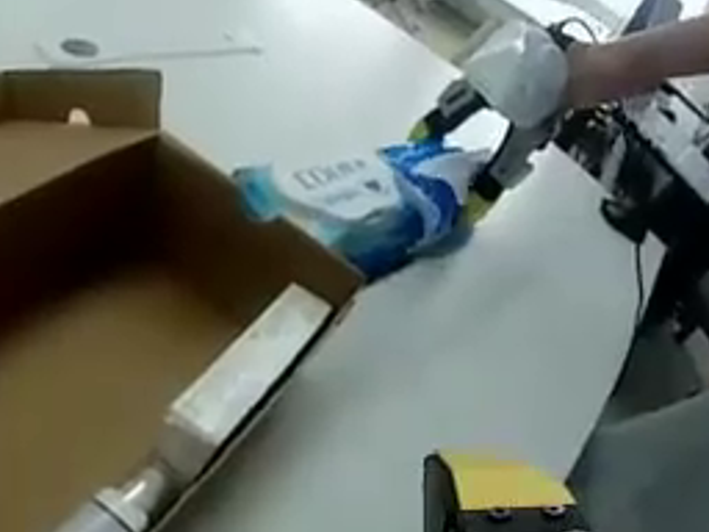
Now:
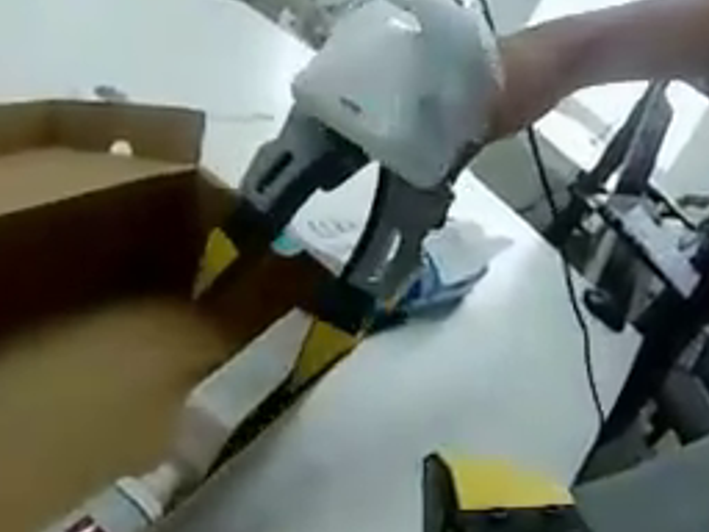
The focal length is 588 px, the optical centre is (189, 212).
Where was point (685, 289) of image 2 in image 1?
[706, 194]
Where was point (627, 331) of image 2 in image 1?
[649, 240]
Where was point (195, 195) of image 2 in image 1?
[159, 162]
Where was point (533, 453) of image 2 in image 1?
[552, 400]
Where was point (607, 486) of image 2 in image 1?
[632, 429]
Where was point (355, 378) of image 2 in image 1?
[359, 334]
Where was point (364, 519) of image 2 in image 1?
[371, 493]
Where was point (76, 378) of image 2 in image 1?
[55, 378]
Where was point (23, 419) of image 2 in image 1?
[3, 432]
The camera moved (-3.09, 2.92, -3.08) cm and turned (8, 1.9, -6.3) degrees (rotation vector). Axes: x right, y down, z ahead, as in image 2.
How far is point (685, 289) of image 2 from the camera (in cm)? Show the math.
Same point in image 1: (706, 194)
Lens distortion: too large to triangulate
Depth ~ 77.4 cm
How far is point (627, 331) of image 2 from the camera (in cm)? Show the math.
Same point in image 1: (649, 240)
Lens distortion: too large to triangulate
Depth ~ 75.4 cm
